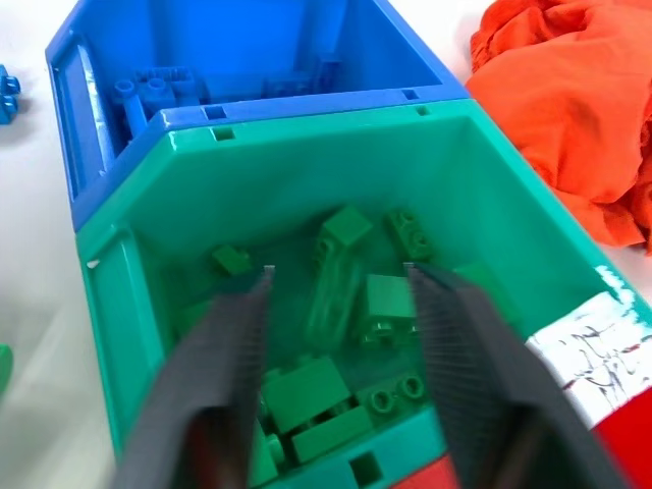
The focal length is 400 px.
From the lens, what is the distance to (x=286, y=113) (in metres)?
0.147

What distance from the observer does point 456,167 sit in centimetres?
19.4

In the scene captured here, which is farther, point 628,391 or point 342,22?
point 342,22

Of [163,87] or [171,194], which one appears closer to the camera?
[171,194]

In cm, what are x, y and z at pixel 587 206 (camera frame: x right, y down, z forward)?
(16.6, -2.3, 24.9)

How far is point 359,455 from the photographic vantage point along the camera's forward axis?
0.102 m

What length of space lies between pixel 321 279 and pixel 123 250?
83 mm

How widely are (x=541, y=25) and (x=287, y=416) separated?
1.089 feet

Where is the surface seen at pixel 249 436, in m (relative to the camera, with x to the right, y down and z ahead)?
(-0.013, 0.034, 0.070)

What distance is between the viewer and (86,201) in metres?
0.143

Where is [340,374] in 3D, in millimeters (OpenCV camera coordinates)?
(9, 57, 174)

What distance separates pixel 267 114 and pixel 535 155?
17.6 cm

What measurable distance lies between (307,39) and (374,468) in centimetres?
23.3

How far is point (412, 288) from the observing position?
0.309 feet

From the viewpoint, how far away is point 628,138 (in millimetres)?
228

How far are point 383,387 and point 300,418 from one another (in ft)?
0.128

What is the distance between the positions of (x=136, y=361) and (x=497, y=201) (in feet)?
0.512

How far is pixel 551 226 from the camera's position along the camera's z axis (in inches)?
6.27

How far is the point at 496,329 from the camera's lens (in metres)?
0.066

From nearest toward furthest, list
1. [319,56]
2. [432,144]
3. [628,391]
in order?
[628,391] < [432,144] < [319,56]

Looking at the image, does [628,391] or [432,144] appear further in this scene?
[432,144]

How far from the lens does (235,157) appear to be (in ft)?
0.449

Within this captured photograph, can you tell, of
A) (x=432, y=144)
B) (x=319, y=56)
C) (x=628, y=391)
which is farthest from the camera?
(x=319, y=56)
